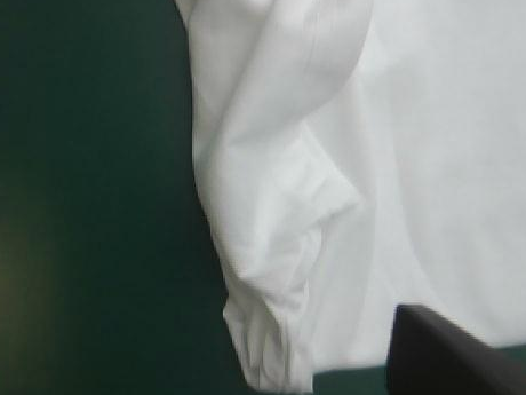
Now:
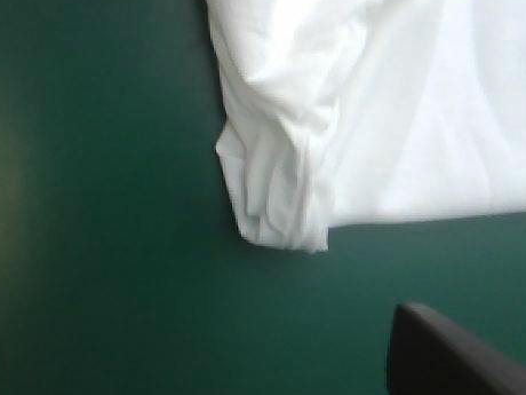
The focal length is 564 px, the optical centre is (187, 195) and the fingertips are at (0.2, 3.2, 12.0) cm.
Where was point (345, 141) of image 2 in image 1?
[315, 314]
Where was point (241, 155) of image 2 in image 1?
[242, 319]
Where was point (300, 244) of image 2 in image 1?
[290, 391]
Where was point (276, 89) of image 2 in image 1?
[260, 284]
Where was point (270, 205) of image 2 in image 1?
[265, 362]
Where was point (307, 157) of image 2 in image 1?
[287, 329]
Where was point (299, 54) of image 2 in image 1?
[274, 257]
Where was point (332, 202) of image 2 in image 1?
[310, 357]
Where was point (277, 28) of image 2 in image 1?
[257, 240]
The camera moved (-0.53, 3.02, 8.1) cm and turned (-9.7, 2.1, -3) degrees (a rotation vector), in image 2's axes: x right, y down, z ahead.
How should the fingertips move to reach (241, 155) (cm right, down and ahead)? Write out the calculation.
Match in image 1: (242, 319)
Lens distortion: small
Corrected for the turn = (242, 319) rotated by (9.7, -2.1, 3) degrees = (216, 224)
Shift in y = 224 − 155 = 69 px
Pixels from centre = 224 − 195 = 29 px
Depth = (focal length × move down − pixels from centre × move ahead) ÷ shift = (564 × 3.02 − 29 × 8.1) ÷ 69 = (1703.28 − 234.9) ÷ 69 = 1468.38 ÷ 69 = 21.3 cm
Right of the camera = (x − centre x) × depth ÷ focal length = (241 − 187) × 21.3 ÷ 564 = 2.0 cm
Down from the camera = (y − centre y) × depth ÷ focal length = (155 − 195) × 21.3 ÷ 564 = -1.5 cm
Offset = (right, down, depth) − fingertips = (2.0, -1.5, 21.3) − (0.2, 3.2, 12.0) = (1.8, -4.7, 9.3) cm
Is that point where the fingertips would close? no
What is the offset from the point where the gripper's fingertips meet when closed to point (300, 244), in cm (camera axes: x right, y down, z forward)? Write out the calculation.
Match in image 1: (290, 391)
Lens distortion: small
Corrected for the turn = (290, 391) rotated by (9.7, -2.1, 3) degrees = (257, 293)
Shift in y = 293 − 244 = 49 px
Pixels from centre = 293 − 195 = 98 px
Depth = (focal length × move down − pixels from centre × move ahead) ÷ shift = (564 × 3.02 − 98 × 8.1) ÷ 49 = (1703.28 − 793.8) ÷ 49 = 909.48 ÷ 49 = 18.6 cm
Right of the camera = (x − centre x) × depth ÷ focal length = (300 − 187) × 18.6 ÷ 564 = 3.7 cm
Down from the camera = (y − centre y) × depth ÷ focal length = (244 − 195) × 18.6 ÷ 564 = 1.6 cm
Offset = (right, down, depth) − fingertips = (3.7, 1.6, 18.6) − (0.2, 3.2, 12.0) = (3.5, -1.6, 6.6) cm
Is that point where the fingertips would close? no
